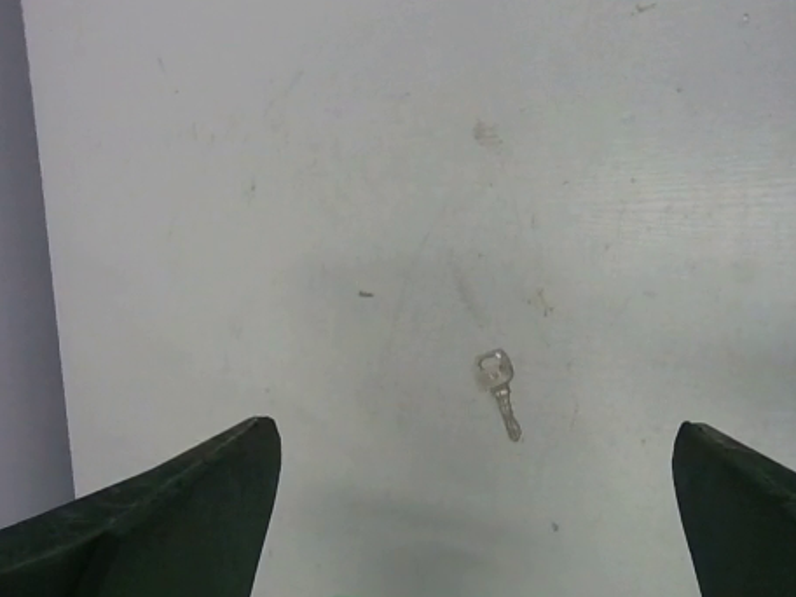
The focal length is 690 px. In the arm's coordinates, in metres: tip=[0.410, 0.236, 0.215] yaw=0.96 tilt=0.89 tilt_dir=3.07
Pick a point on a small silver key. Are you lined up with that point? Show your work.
Small silver key: at (494, 367)
Going straight down, the gripper lands at: (720, 335)
Error right in the picture ≈ -0.126 m
Error up in the picture ≈ -0.027 m
Picture right, in the arm's axes = (cos(yaw), sin(yaw)) = (cos(0.96), sin(0.96)) = (0.574, 0.819)
Picture up, in the arm's axes = (-sin(yaw), cos(yaw)) = (-0.819, 0.574)
Move = error right × picture right + error up × picture up = -0.126 × (0.574, 0.819) + (-0.027) × (-0.819, 0.574) = (-0.050, -0.119) m
Goal = tip + move = (0.410, 0.236) + (-0.050, -0.119) = (0.360, 0.117) m
Length of the move = √((-0.050)² + (-0.119)²) = 0.129 m
Lined up (within 0.02 m)? 0.129 ≥ 0.02, so no
